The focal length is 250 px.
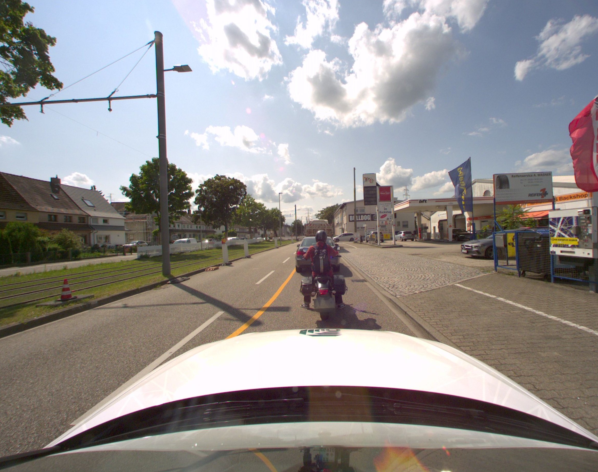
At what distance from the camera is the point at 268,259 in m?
16.6

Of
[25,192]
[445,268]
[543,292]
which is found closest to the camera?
[543,292]

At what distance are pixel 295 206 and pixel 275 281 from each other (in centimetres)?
6256

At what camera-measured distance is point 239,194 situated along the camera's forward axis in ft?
140

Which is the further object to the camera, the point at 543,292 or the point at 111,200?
the point at 111,200

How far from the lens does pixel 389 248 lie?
846 inches

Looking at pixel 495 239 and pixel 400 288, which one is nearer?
pixel 400 288

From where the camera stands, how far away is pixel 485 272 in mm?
7747

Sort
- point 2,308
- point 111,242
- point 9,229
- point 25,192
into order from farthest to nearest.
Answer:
point 111,242 > point 25,192 > point 9,229 > point 2,308

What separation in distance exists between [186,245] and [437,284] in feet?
92.1

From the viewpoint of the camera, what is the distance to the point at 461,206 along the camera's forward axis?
15322mm

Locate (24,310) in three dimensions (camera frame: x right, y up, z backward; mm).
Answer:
(-6221, -1672, -6188)

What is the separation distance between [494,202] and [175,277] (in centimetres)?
1185

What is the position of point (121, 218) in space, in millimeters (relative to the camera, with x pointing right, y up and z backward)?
(-29854, 2932, -44778)

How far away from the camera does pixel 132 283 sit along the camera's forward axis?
9.30 m

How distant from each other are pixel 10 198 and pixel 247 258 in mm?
32234

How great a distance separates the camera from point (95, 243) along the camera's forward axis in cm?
3962

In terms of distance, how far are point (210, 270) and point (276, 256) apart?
6143mm

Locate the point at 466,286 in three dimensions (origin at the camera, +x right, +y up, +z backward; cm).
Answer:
(430, -128, -611)

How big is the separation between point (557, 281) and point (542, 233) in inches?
53.7

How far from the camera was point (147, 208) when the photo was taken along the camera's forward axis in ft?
79.2

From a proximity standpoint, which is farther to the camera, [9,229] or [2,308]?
[9,229]

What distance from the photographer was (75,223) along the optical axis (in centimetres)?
3678
